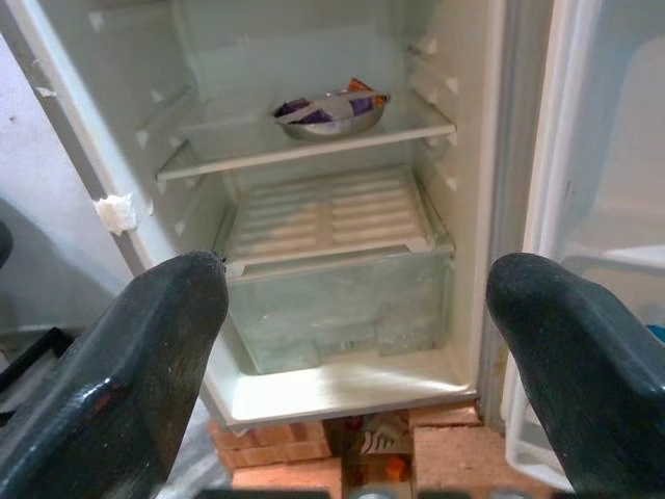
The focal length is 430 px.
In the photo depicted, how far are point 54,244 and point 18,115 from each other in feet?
1.020

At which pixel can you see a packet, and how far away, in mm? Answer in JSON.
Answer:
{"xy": [329, 113], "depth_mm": 531}

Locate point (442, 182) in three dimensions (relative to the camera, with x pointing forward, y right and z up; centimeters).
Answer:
(59.7, 15.1, 9.3)

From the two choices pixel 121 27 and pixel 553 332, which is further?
pixel 121 27

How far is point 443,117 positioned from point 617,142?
22.8 cm

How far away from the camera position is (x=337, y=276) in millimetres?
620

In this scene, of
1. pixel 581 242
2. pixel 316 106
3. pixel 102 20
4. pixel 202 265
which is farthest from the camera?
pixel 316 106

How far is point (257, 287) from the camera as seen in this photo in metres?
0.624

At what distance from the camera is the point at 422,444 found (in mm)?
646

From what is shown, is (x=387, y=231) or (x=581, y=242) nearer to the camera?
(x=581, y=242)

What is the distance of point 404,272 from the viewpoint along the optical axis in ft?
2.043

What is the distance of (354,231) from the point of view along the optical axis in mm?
631

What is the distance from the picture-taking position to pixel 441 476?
1.991ft

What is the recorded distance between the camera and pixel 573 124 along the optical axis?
275mm

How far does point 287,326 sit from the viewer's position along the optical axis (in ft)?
2.232

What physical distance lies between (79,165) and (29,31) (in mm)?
119

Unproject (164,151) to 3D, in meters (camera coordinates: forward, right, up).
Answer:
(0.550, -0.219, 0.126)

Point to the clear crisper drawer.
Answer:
(333, 291)

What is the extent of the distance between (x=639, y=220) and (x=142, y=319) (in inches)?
15.55
